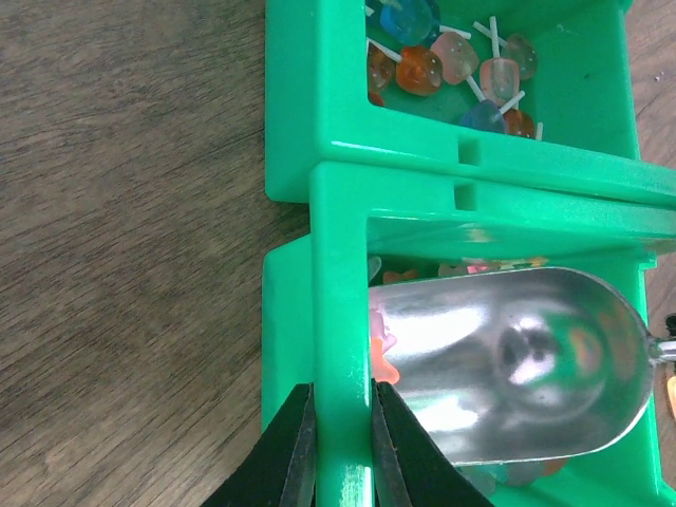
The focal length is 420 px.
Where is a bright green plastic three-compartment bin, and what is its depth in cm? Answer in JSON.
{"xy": [397, 182], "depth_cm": 8.4}
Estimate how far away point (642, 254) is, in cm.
16.4
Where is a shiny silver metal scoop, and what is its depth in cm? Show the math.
Pixel: (524, 364)
Opposite edges: (517, 271), (534, 458)
Span in the image = √((534 − 517)² + (458 − 271)²) = 188 px
Physical span ≈ 5.7 cm
Distance = focal length × physical span / span in the image = 420 × 5.7 / 188 = 12.7 cm
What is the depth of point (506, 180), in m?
0.097
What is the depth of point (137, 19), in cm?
14.0
